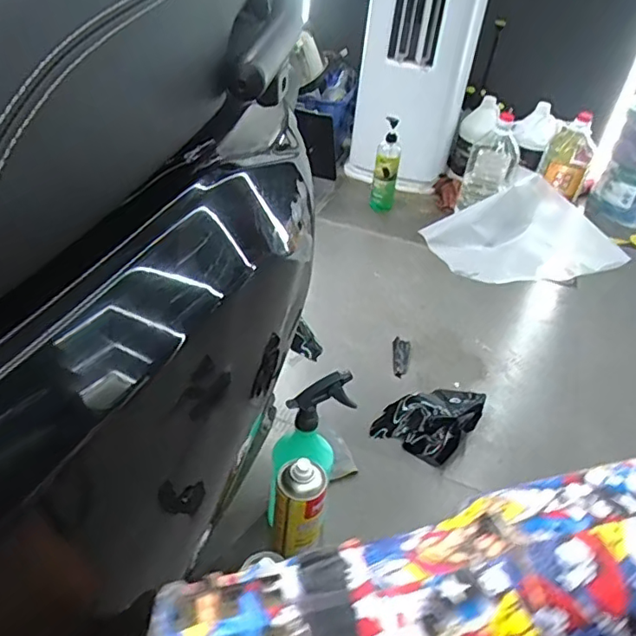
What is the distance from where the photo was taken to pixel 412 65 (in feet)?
5.73

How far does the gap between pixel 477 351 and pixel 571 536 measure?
1169 millimetres

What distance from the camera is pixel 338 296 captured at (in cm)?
140.7

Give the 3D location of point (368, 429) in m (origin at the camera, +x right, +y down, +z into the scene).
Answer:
(0.102, 0.224, 1.137)

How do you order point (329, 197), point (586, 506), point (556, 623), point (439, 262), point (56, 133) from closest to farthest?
1. point (556, 623)
2. point (586, 506)
3. point (56, 133)
4. point (439, 262)
5. point (329, 197)

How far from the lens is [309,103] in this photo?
1957 mm

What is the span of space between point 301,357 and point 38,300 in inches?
40.80

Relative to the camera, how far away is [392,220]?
1884 millimetres

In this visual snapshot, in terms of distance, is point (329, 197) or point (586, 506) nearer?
point (586, 506)

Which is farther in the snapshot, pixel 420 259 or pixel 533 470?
pixel 420 259

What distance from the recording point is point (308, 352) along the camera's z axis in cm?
132.3

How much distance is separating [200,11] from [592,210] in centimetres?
191.1

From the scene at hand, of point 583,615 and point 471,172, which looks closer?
point 583,615

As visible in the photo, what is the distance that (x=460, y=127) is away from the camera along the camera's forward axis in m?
1.88

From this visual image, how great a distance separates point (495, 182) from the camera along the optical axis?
1.76m

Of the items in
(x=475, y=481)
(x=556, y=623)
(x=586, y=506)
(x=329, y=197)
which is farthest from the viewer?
(x=329, y=197)

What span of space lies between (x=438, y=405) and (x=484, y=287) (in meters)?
0.58

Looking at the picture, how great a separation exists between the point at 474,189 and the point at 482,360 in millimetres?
691

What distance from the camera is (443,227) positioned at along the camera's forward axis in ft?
5.69

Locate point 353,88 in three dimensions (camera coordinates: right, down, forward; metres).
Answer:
(0.128, -0.815, 2.007)

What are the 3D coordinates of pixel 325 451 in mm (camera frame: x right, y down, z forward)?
(11, 200, 842)

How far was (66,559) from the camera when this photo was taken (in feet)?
1.23

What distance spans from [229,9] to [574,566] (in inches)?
13.25
